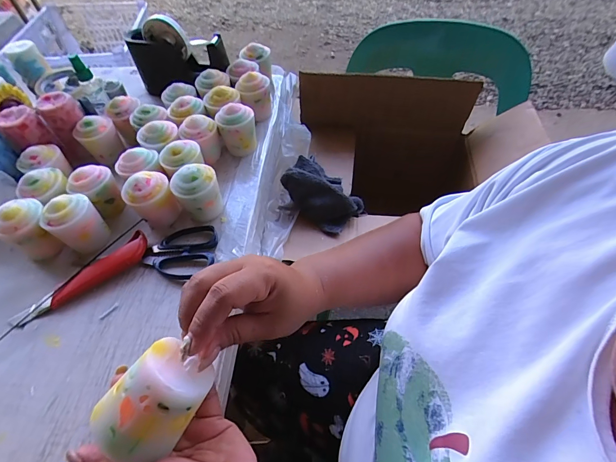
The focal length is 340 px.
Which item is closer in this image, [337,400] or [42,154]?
[337,400]

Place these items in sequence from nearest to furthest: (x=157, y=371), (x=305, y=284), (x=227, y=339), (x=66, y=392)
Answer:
(x=157, y=371)
(x=227, y=339)
(x=305, y=284)
(x=66, y=392)

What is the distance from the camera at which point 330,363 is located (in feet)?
1.548

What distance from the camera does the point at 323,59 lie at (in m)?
2.314

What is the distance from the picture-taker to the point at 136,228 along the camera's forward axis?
17.66 inches

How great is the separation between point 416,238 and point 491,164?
390mm

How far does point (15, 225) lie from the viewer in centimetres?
40.6

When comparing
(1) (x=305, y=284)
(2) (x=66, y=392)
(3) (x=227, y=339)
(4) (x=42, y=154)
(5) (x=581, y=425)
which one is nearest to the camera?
(5) (x=581, y=425)

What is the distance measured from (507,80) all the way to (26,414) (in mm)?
957

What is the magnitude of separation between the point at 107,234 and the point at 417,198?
693 mm

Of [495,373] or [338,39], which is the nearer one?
[495,373]

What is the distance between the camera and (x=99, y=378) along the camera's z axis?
0.350 m

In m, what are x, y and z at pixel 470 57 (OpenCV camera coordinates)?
(0.349, -0.371, 0.727)

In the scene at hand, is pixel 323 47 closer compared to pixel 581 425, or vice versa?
pixel 581 425

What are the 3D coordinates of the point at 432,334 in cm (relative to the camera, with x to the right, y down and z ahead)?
(9.1, 7.5, 24.7)

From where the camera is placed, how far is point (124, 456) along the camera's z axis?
20.4 centimetres

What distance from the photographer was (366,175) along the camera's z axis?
33.11 inches

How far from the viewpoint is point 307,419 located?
46.4cm

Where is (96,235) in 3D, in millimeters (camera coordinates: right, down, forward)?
(-273, 5, 443)

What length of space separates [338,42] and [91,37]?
5.718 ft

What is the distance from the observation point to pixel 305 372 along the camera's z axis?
1.582 ft

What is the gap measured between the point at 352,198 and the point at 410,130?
0.265 meters

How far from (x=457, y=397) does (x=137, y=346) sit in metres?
0.316
